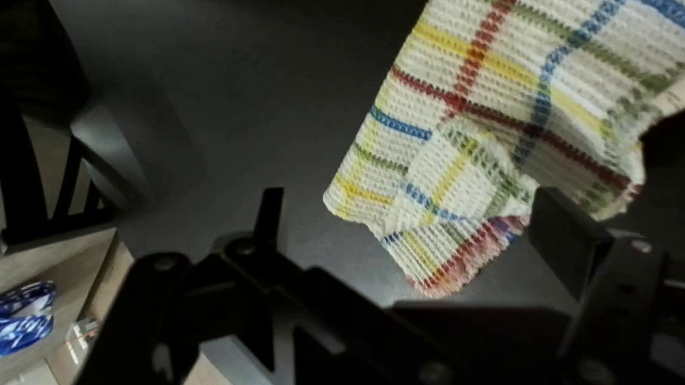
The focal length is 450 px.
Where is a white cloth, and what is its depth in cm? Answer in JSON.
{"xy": [504, 79], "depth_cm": 24.5}
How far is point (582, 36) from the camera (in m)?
0.222
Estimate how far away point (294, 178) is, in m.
0.383
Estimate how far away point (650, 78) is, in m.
0.198
